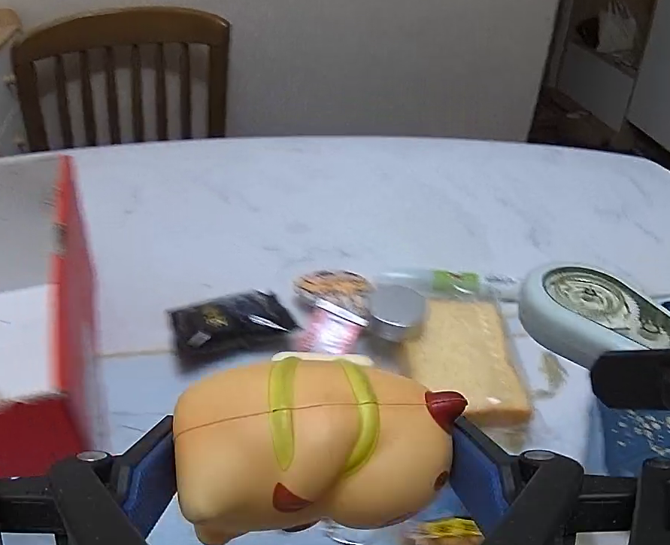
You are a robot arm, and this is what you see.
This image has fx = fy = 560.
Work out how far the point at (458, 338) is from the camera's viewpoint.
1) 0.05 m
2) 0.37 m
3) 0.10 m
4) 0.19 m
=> 2
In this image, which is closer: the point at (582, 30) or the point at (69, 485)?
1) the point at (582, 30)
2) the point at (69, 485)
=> 2
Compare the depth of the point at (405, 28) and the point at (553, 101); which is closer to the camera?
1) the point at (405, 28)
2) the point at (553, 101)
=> 1
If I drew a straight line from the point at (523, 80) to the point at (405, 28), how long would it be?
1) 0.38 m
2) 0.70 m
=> 1
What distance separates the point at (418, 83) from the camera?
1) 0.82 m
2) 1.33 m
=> 2
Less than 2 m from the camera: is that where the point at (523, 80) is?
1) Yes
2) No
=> 1
